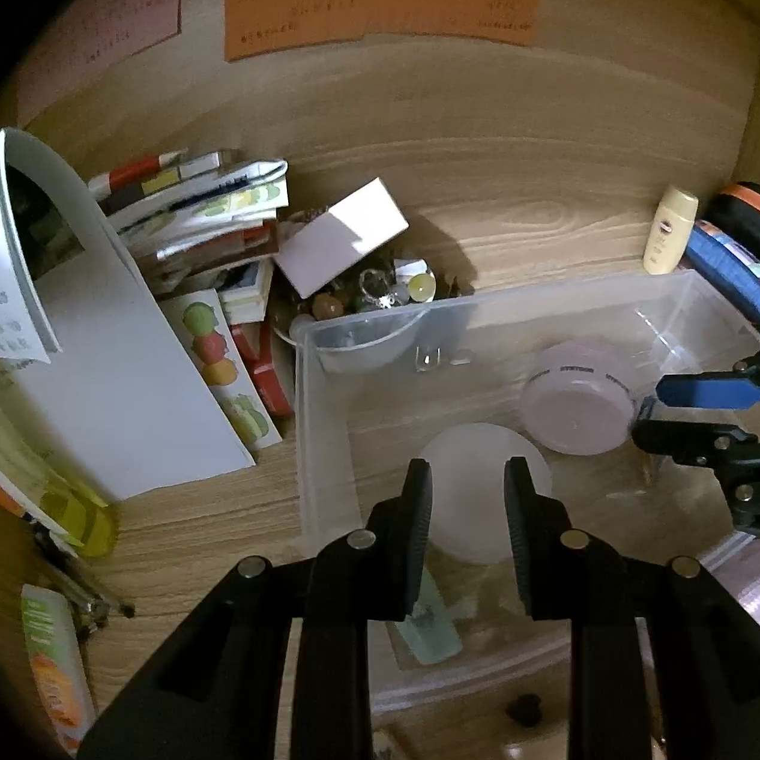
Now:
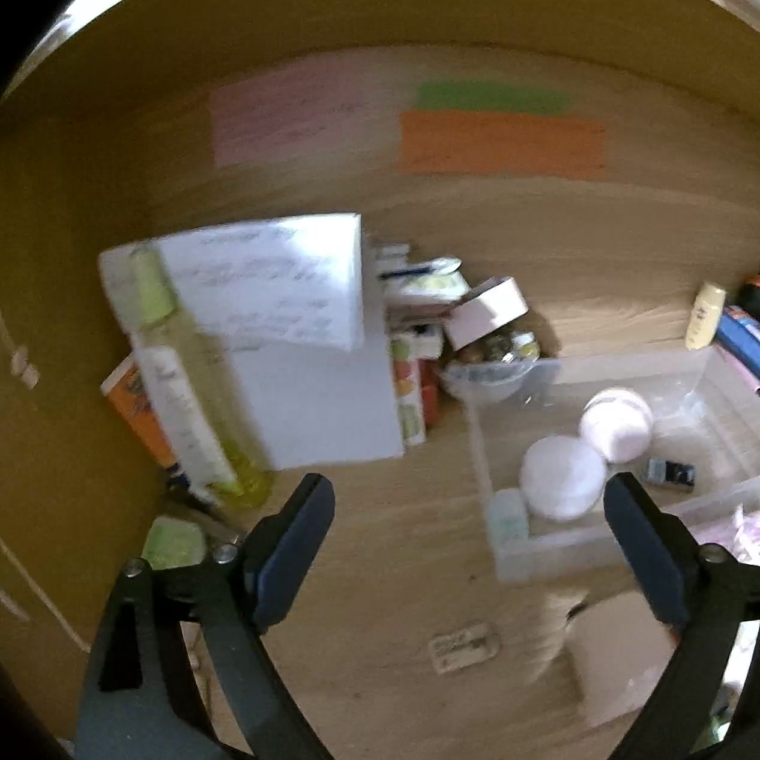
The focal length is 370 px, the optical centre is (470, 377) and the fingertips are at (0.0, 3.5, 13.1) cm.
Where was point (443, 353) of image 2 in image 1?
[270, 310]
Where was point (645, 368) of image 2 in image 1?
[599, 299]
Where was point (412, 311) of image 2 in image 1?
[204, 252]
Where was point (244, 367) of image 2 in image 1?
[33, 386]
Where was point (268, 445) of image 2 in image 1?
[96, 473]
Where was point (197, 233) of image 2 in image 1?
out of view
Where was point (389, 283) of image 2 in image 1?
[177, 215]
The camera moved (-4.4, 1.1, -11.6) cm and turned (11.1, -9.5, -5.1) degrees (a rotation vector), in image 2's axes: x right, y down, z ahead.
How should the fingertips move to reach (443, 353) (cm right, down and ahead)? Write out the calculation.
Same point in image 1: (270, 310)
Lens distortion: too large to triangulate
Depth ≈ 32.3 cm
Right of the camera = (x - centre x) · depth / focal length = (443 - 470) · 32.3 / 370 = -2.4 cm
Down from the camera = (y - centre y) · depth / focal length = (353 - 377) · 32.3 / 370 = -2.1 cm
Offset = (right, down, depth) - fingertips = (-2.4, -2.1, 32.3) - (0.0, 3.5, 13.1) = (-2.4, -5.6, 19.2) cm
Is that point where the fingertips would close? no
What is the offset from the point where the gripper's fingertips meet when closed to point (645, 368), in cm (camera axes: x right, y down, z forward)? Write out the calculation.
Same point in image 1: (599, 299)
Lens distortion: too large to triangulate
Depth ≈ 31.7 cm
Right of the camera ≈ 16.2 cm
Down from the camera ≈ -0.8 cm
Offset = (right, down, depth) - fingertips = (16.2, -0.8, 31.7) - (0.0, 3.5, 13.1) = (16.2, -4.3, 18.6) cm
Is that point where the fingertips would close? no
